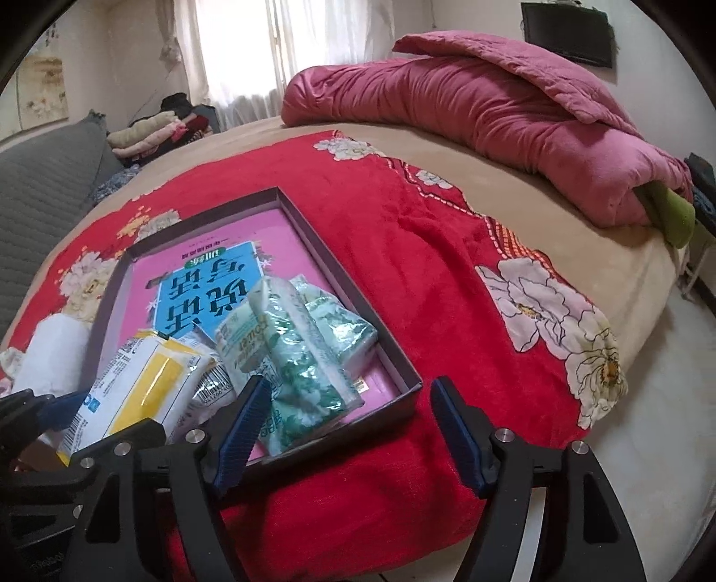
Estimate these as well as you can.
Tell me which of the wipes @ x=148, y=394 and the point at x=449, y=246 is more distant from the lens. point at x=449, y=246
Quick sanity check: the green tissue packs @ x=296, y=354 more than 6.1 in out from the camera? No
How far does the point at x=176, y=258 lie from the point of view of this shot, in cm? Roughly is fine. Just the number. 28
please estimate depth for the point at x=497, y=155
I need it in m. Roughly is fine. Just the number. 0.42
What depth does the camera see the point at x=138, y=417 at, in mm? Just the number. 102
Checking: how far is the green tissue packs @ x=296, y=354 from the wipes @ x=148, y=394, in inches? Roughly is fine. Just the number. 4
